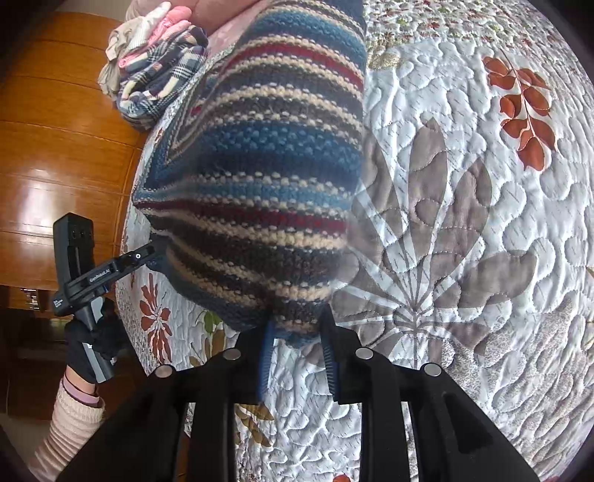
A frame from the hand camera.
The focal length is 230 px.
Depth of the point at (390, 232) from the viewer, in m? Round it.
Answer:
0.13 meters
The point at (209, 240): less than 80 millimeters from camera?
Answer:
No
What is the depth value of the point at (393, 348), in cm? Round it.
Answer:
12 centimeters
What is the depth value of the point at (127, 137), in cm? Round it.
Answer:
123 centimeters
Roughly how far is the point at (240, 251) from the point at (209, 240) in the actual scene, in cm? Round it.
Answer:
2 centimeters
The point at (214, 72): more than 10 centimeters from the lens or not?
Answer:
Yes
